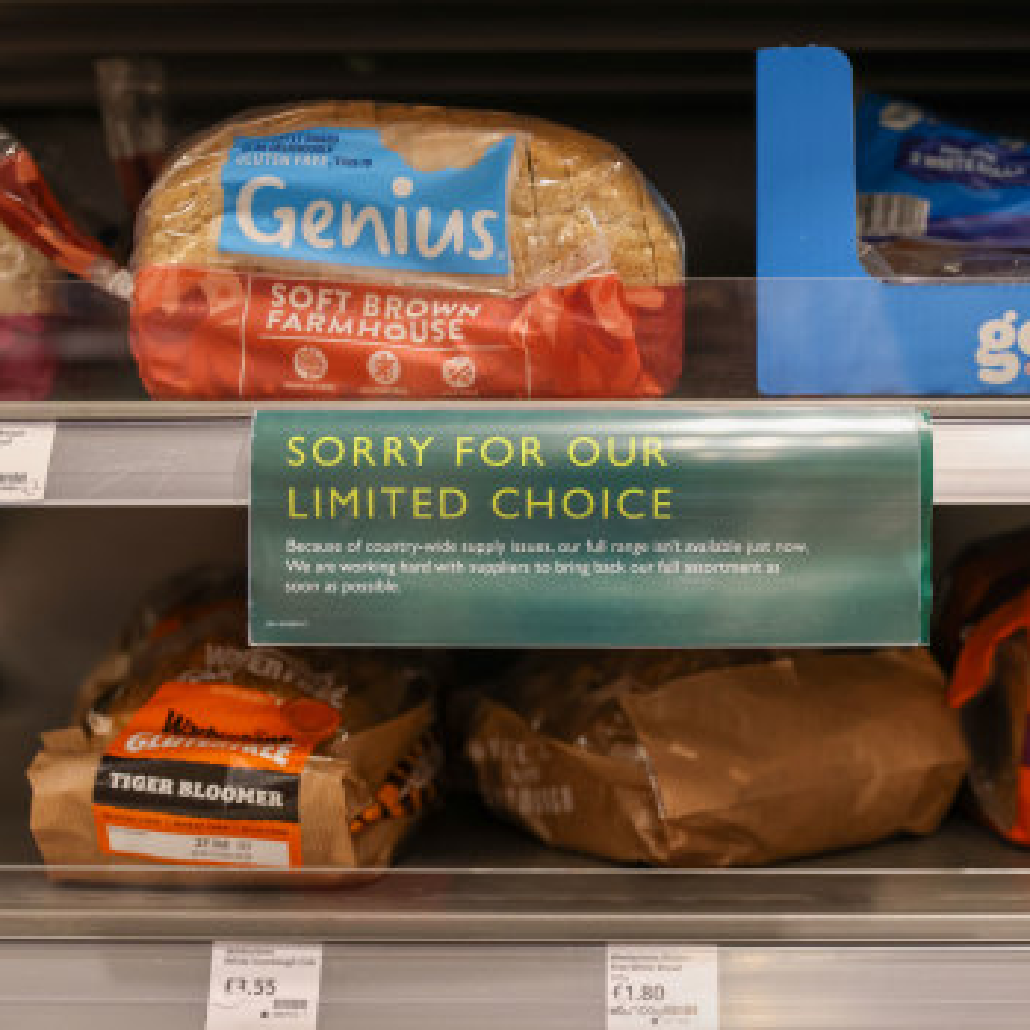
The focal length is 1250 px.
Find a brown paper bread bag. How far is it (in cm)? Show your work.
Position in the image: (718, 751)
Opposite edges: (470, 757), (960, 751)
Span in the image = √((960 - 470)² + (757 - 751)²) = 490 px
True span ≈ 24.4 cm
Distance = focal length · true span / span in the image = 1250 · 24.4 / 490 = 62.2 cm
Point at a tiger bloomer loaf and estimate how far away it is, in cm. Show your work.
Position in the image: (234, 754)
Opposite edges: (30, 768), (432, 739)
Span in the image = √((432 - 30)² + (768 - 739)²) = 403 px
True span ≈ 18.9 cm
Distance = focal length · true span / span in the image = 1250 · 18.9 / 403 = 58.6 cm
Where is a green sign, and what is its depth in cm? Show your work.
Position in the image: (588, 523)
Opposite edges: (252, 529), (925, 523)
Span in the image = √((925 - 252)² + (529 - 523)²) = 673 px
True span ≈ 27.8 cm
Distance = focal length · true span / span in the image = 1250 · 27.8 / 673 = 51.6 cm
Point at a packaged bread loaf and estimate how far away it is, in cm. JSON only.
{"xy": [370, 255], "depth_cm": 55.6}
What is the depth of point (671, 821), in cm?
59.0
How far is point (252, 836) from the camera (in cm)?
56.7
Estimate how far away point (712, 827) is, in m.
0.594
